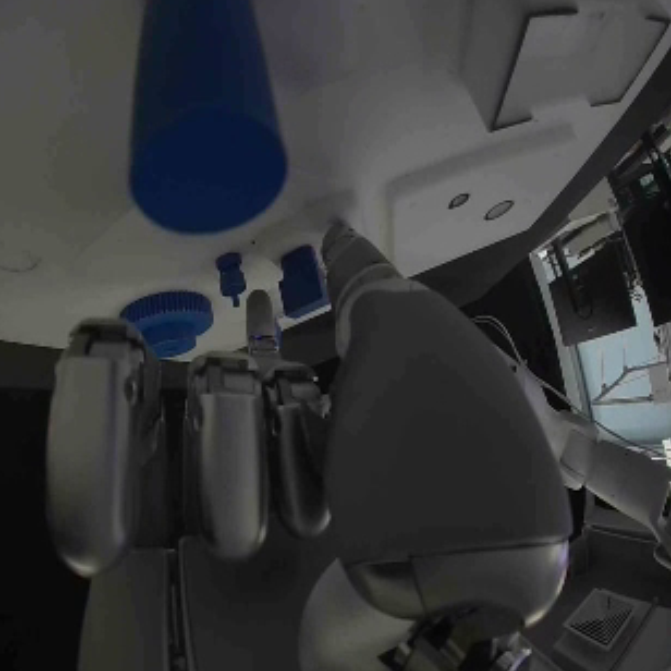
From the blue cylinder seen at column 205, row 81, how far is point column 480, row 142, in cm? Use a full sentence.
distance from the blue cylinder seen at column 205, row 81 to point column 480, row 142 is roughly 14 centimetres
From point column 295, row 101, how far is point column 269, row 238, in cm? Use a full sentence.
distance from point column 295, row 101 to point column 269, row 238 is roughly 6 centimetres
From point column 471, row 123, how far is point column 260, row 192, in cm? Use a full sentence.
distance from point column 471, row 123 to point column 260, row 192 is roughly 12 centimetres
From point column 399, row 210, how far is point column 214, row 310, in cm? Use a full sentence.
distance from point column 399, row 210 to point column 214, row 310 is roughly 14 centimetres
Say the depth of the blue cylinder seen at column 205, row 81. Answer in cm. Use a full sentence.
The distance from the camera to the blue cylinder seen at column 205, row 81 is 2 centimetres.
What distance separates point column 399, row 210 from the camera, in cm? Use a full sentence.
Point column 399, row 210 sits 14 centimetres from the camera.
